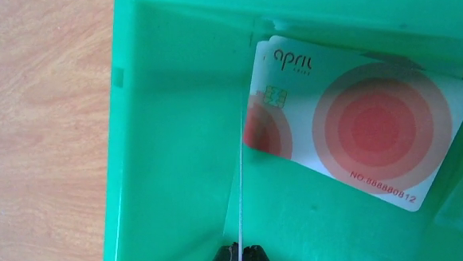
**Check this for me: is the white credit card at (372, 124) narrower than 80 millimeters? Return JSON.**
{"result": true}

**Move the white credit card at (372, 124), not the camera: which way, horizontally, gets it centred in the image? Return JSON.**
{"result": "left"}

